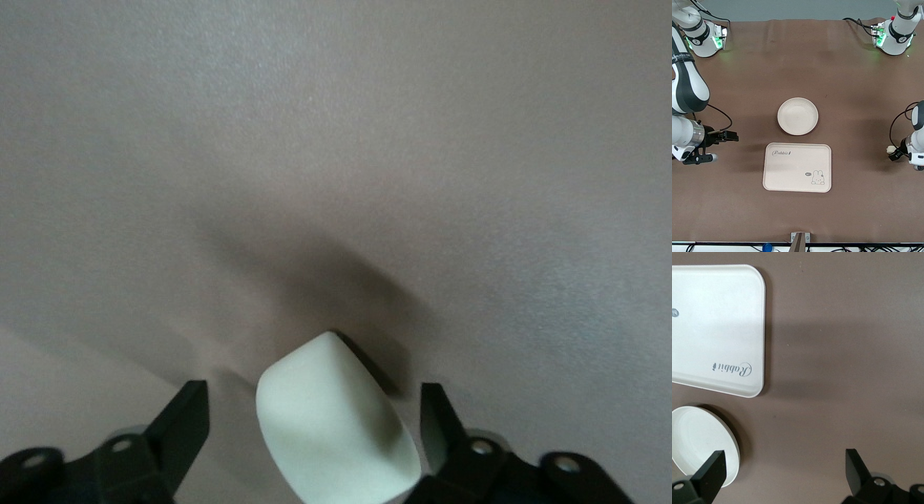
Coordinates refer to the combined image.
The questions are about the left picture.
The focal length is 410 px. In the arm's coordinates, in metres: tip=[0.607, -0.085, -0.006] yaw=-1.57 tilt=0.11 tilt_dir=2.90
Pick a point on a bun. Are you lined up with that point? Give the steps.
Bun: at (336, 437)
Spot straight below the gripper: (313, 410)
Gap right in the picture ≈ 0.010 m
Gap up in the picture ≈ 0.009 m (measured in the arm's xy plane; from this camera angle, the point appears below the landing spot)
Picture right, in the arm's axes = (cos(yaw), sin(yaw)) = (cos(-1.57), sin(-1.57)) = (0.001, -1.000)
Picture up, in the arm's axes = (-sin(yaw), cos(yaw)) = (1.000, 0.001)
Move = gap right · picture right + gap up · picture up = 0.010 · (0.001, -1.000) + 0.009 · (1.000, 0.001) = (0.009, -0.010) m
Target = tip + move = (0.607, -0.085) + (0.009, -0.010) = (0.616, -0.095) m
Length of the move = √(0.009² + (-0.010)²) = 0.013 m
Lined up (within 0.02 m)? 0.013 < 0.02, so yes
